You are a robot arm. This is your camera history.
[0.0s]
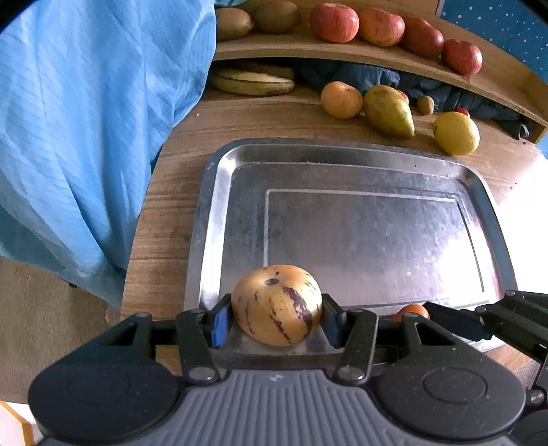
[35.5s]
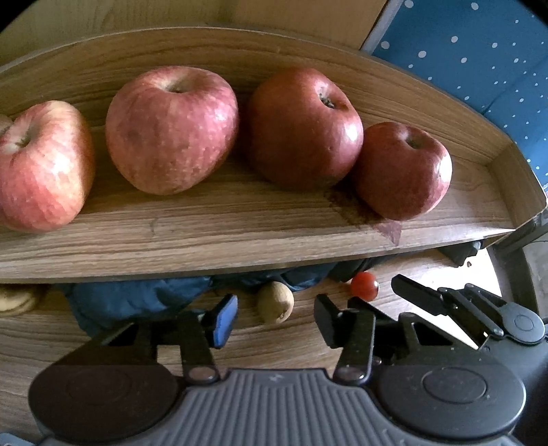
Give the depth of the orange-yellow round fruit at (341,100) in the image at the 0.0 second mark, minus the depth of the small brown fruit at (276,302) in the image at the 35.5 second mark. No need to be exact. 76 mm
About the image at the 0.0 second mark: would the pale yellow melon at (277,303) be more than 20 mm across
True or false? true
